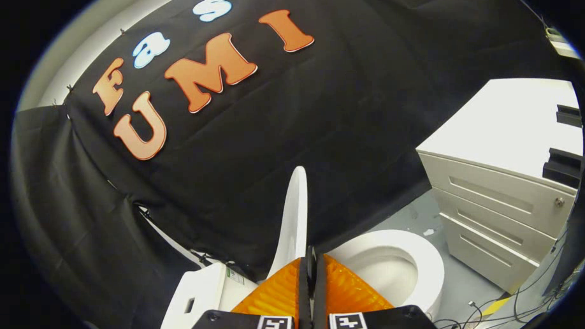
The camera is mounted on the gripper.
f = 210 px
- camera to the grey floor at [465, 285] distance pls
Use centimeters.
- 46.3 cm
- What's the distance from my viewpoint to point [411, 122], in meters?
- 1.084 m
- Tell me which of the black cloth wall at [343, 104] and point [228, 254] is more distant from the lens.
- point [228, 254]
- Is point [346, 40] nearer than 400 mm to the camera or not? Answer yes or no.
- no
